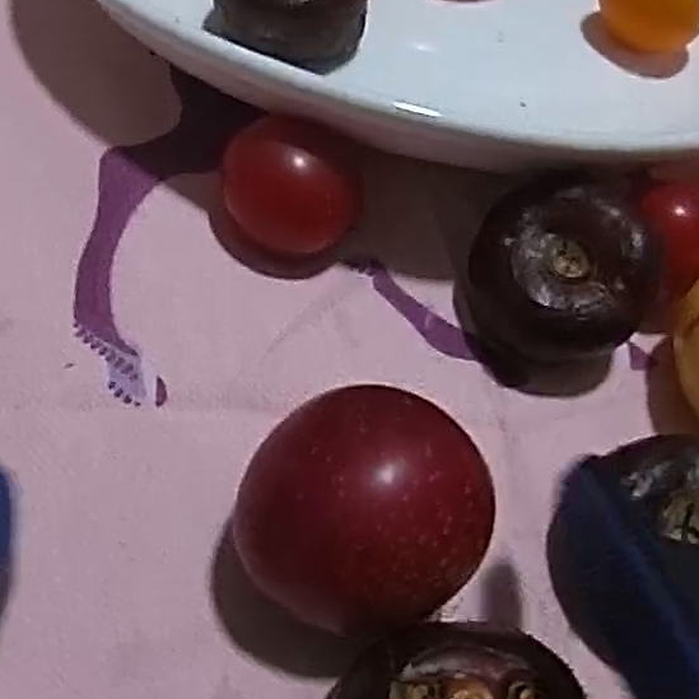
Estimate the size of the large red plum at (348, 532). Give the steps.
True span ~ 3.8 cm
Edge pixels: (287, 610), (445, 412)
Apparent span = sqrt((445 - 287)**2 + (610 - 412)**2) = 253 px
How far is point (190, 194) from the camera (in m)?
0.180
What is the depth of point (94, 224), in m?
0.170
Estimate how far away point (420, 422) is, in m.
0.111
